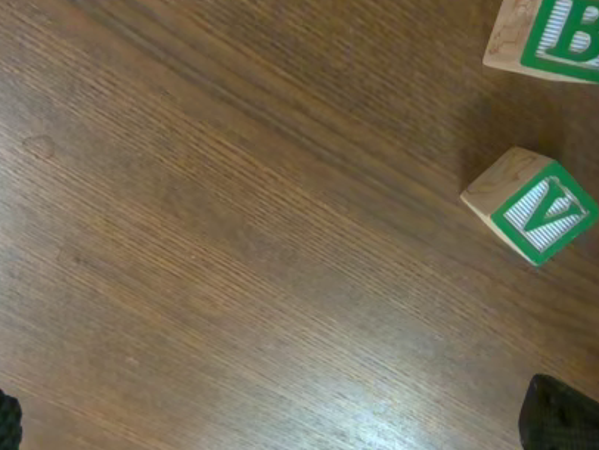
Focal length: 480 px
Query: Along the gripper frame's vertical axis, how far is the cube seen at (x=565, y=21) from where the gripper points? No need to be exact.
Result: 0.07 m up
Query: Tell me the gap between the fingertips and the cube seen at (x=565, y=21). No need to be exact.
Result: Around 0.15 m
